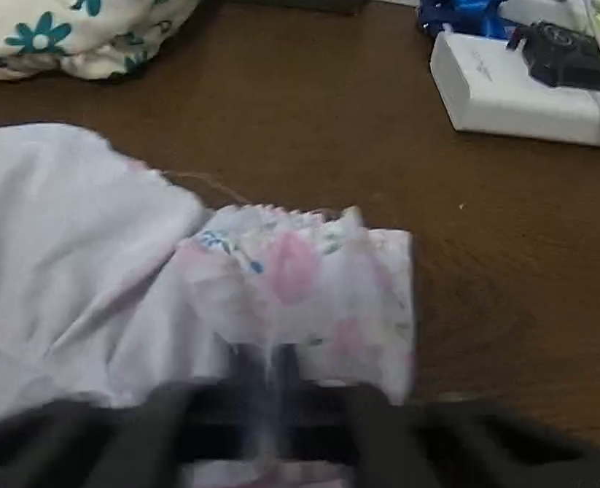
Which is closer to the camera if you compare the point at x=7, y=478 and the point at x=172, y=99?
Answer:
the point at x=7, y=478
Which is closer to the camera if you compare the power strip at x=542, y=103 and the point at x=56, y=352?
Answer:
the point at x=56, y=352
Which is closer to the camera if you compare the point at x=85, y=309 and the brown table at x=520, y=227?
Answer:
the point at x=85, y=309
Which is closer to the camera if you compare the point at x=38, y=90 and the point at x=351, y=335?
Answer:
the point at x=351, y=335
